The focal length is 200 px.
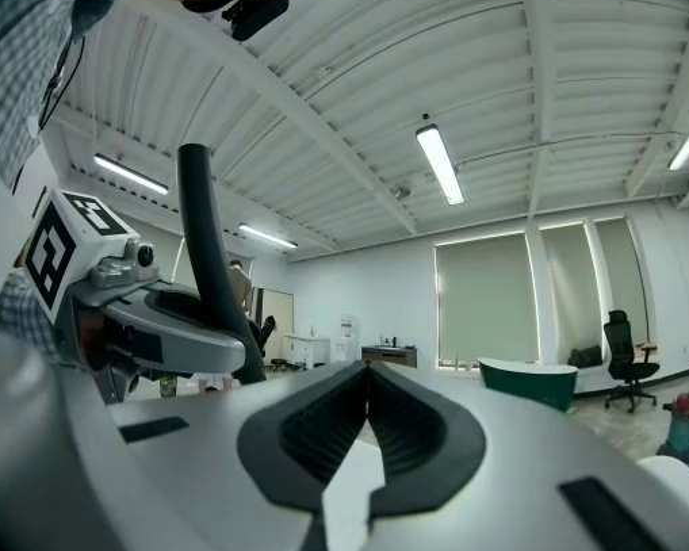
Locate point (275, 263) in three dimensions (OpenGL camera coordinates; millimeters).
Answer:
(-1879, 314, -5432)

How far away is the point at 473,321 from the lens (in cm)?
285.8

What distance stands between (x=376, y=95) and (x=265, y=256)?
185.06 inches

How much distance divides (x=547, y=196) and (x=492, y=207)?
2.955 ft

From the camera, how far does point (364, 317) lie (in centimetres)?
397.0

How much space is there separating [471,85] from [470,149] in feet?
2.531

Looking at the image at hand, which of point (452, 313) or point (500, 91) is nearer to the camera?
point (500, 91)

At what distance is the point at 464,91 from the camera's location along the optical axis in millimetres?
1098

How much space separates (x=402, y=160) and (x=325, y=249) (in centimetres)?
310.3

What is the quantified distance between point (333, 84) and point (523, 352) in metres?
4.020

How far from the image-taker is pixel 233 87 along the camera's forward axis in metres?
1.254

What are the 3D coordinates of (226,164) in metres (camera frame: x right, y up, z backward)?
(-1.577, 1.410, -2.275)

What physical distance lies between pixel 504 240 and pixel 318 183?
3.085 metres

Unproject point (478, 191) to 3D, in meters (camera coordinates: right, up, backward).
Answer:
(1.879, 1.173, -2.346)

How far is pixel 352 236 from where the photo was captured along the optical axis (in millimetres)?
4231

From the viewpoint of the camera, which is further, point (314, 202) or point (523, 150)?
point (314, 202)

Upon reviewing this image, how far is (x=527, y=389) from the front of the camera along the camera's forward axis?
160.7 centimetres

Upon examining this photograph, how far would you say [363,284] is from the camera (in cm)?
414.5

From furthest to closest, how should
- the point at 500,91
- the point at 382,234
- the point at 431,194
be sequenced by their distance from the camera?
the point at 382,234 > the point at 431,194 > the point at 500,91

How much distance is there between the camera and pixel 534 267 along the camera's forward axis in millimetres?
2333

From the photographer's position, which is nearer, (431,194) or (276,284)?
(431,194)

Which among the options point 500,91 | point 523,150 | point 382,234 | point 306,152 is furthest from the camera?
point 382,234

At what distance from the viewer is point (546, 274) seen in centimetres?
219.0
